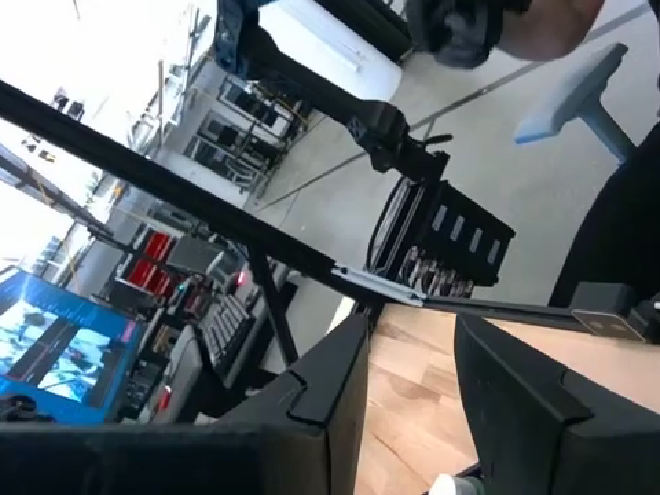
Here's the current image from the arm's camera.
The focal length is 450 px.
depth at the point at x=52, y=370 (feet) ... 3
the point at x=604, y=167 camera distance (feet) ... 5
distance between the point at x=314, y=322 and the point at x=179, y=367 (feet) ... 6
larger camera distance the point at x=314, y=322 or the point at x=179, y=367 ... point at x=314, y=322
